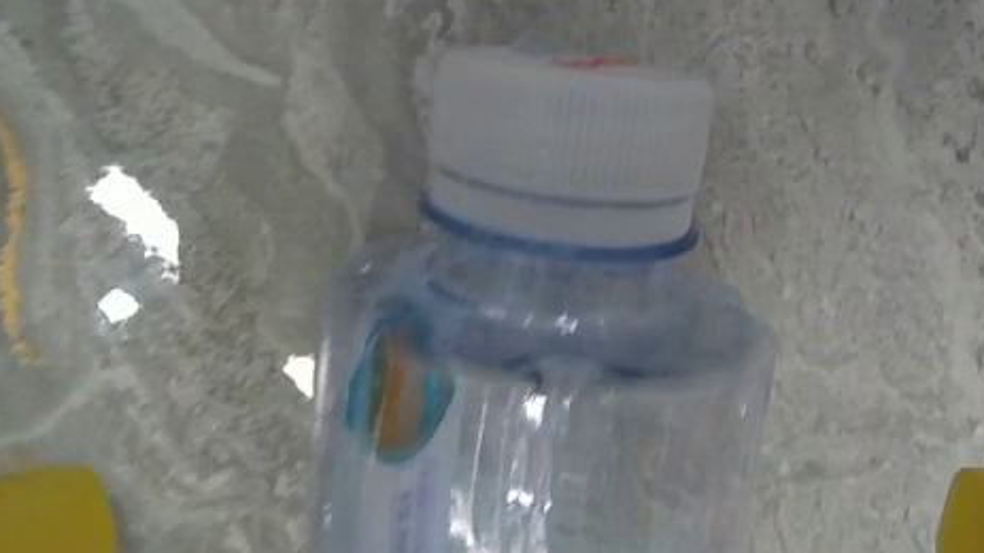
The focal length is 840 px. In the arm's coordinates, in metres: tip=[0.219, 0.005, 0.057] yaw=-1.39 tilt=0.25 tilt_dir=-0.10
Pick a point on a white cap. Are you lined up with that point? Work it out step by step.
White cap: at (570, 152)
Where the gripper would land: (509, 406)
Offset right in the image ≈ 0.009 m
Offset up in the image ≈ 0.036 m
Image right, in the arm's axes = (cos(yaw), sin(yaw)) = (cos(-1.39), sin(-1.39)) = (0.180, -0.984)
Image up, in the arm's axes = (-sin(yaw), cos(yaw)) = (0.984, 0.180)
Move = offset right · image right + offset up · image up = 0.009 · (0.180, -0.984) + 0.036 · (0.984, 0.180) = (0.037, -0.002) m
New position = tip + move = (0.219, 0.005) + (0.037, -0.002) = (0.256, 0.003) m
Distance to move = √(0.037² + (-0.002)²) = 0.037 m
Lined up (within 0.02 m)? 0.037 ≥ 0.02, so no
